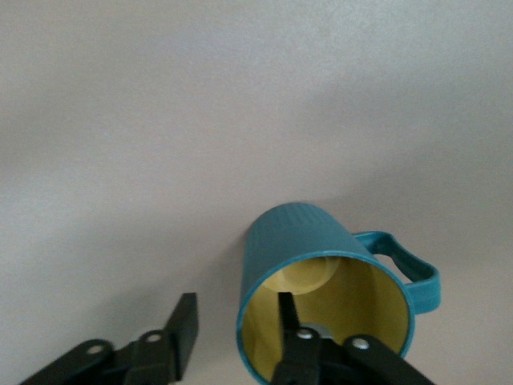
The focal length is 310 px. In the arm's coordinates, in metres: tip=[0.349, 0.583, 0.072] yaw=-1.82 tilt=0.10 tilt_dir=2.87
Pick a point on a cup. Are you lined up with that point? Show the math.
Cup: at (325, 293)
Going straight down, the gripper lands at: (238, 306)
Error right in the image ≈ 0.057 m
Error up in the image ≈ -0.020 m (as if seen from straight overhead; perspective puts the point's pixel above the landing spot)
Image right, in the arm's axes = (cos(yaw), sin(yaw)) = (cos(-1.82), sin(-1.82)) = (-0.247, -0.969)
Image up, in the arm's axes = (-sin(yaw), cos(yaw)) = (0.969, -0.247)
Move = error right · image right + error up · image up = 0.057 · (-0.247, -0.969) + (-0.020) · (0.969, -0.247) = (-0.033, -0.050) m
Target = tip + move = (0.349, 0.583) + (-0.033, -0.050) = (0.316, 0.533) m
Distance to move = √((-0.033)² + (-0.050)²) = 0.060 m
Lined up (within 0.02 m)? 0.060 ≥ 0.02, so no
